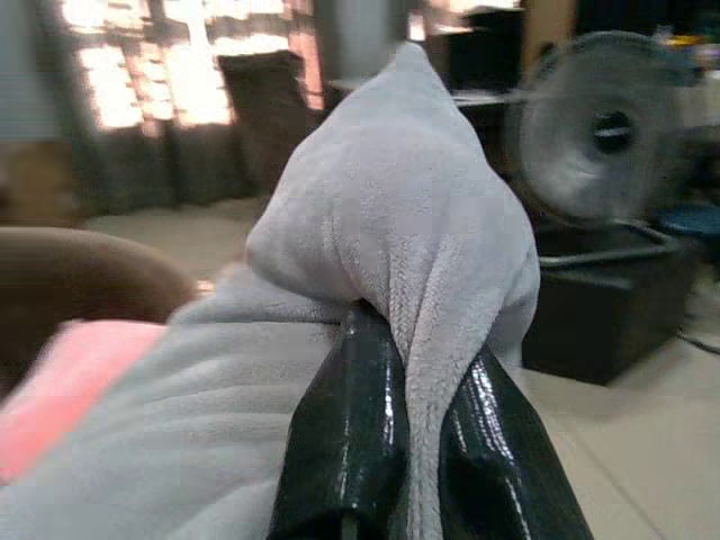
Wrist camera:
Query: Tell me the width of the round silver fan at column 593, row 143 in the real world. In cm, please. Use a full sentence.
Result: The span of the round silver fan at column 593, row 143 from edge to edge is 36.7 centimeters.
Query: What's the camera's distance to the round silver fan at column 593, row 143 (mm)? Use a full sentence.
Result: The distance from the camera to the round silver fan at column 593, row 143 is 1000 millimeters.
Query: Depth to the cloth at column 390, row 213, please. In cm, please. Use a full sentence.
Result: Along the camera's viewing axis, the cloth at column 390, row 213 is 8.4 centimeters out.
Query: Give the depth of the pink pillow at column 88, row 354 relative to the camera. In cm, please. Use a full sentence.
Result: The pink pillow at column 88, row 354 appears at a camera distance of 55.4 centimeters.
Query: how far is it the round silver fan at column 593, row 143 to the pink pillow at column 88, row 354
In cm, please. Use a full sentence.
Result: In the real scene, the round silver fan at column 593, row 143 and the pink pillow at column 88, row 354 are separated by 102.1 centimeters, point to point.
